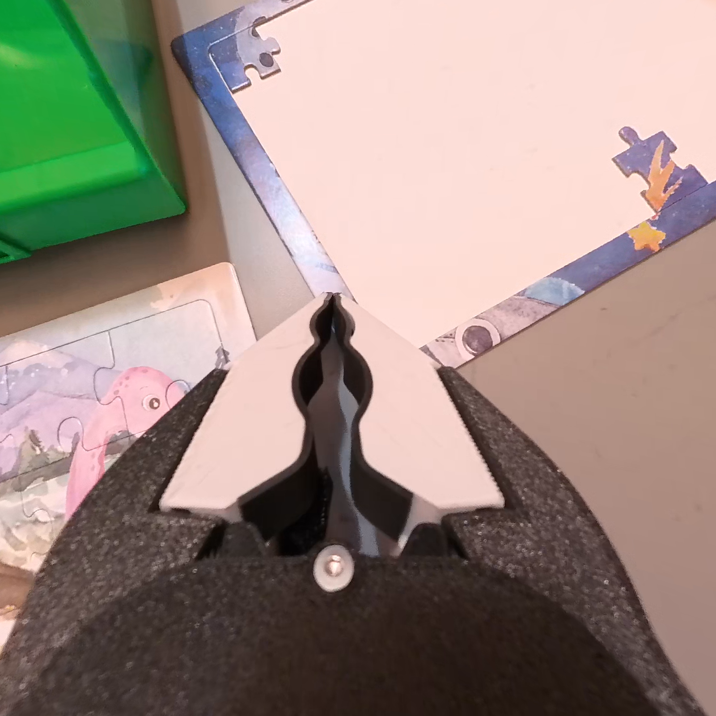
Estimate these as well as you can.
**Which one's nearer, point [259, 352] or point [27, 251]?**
Point [259, 352].

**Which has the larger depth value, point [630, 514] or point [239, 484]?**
Point [630, 514].

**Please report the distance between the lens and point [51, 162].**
About 10.8 centimeters.

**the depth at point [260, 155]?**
About 16.4 centimeters.

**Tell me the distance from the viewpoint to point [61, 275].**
About 15.4 centimeters.

